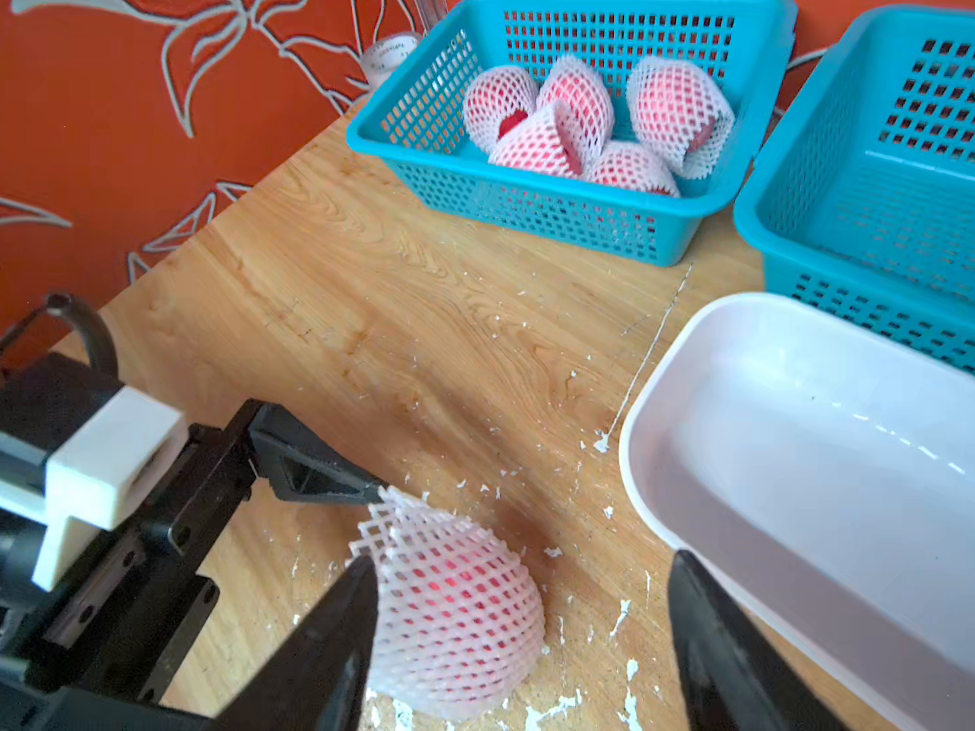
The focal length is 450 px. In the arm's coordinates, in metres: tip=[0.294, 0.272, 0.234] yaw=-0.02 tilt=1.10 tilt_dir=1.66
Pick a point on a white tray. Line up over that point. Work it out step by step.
White tray: pixel (950, 541)
Spot straight below the gripper: (599, 637)
Offset right in the image ≈ 0.204 m
Offset up in the image ≈ 0.043 m
Image right, in the arm's axes = (cos(yaw), sin(yaw)) = (cos(-0.02), sin(-0.02)) = (1.000, -0.020)
Image up, in the arm's axes = (-sin(yaw), cos(yaw)) = (0.020, 1.000)
Move = offset right · image right + offset up · image up = 0.204 · (1.000, -0.020) + 0.043 · (0.020, 1.000) = (0.205, 0.039) m
Target = tip + move = (0.294, 0.272) + (0.205, 0.039) = (0.499, 0.311) m
Distance to move = √(0.205² + 0.039²) = 0.209 m
Already lined up (within 0.02 m)? 0.209 ≥ 0.02, so no
